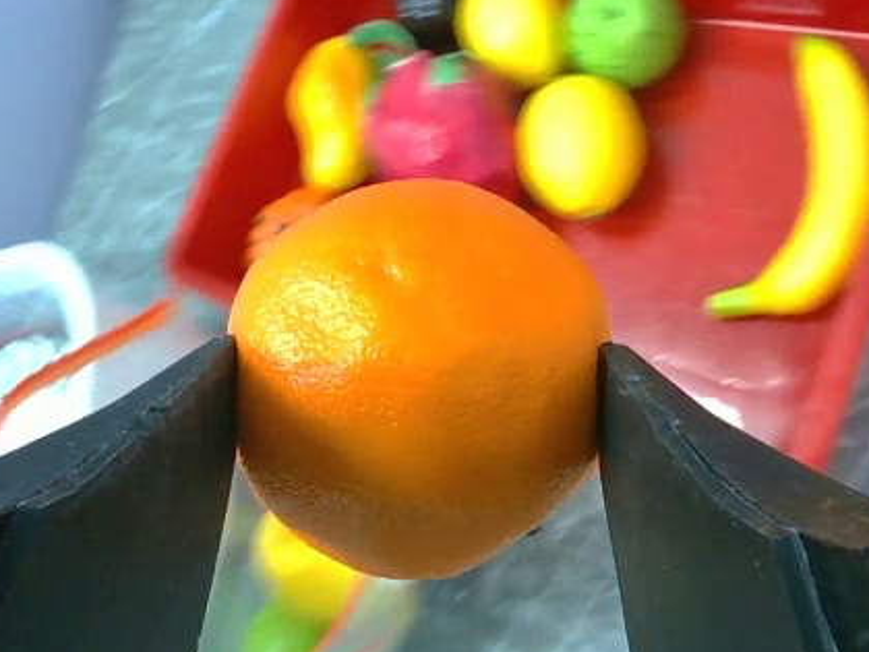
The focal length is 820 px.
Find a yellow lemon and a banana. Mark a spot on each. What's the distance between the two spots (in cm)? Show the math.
Yellow lemon: at (580, 125), depth ≈ 45.3 cm
Banana: at (814, 259), depth ≈ 39.7 cm
Gap across the image ≈ 13.0 cm
Depth gap = 45.3 - 39.7 = 5.6 cm
Straight-line distance = √(gap across the image² + depth gap²) = √(13.0² + 5.6²) = 14.2 cm
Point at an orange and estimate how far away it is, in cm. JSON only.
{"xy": [418, 328], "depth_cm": 12.5}
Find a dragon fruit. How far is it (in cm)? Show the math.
Position in the image: (441, 114)
Edges: (370, 107), (511, 130)
Span in pixels = √((511 - 370)² + (130 - 107)²) = 143 px
Real span ≈ 8.7 cm
Distance from the camera = focal length × real span / span in pixels = 820 × 8.7 / 143 = 49.9 cm
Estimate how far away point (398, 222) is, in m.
0.137
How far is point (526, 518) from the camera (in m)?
0.135
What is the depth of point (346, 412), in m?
0.124
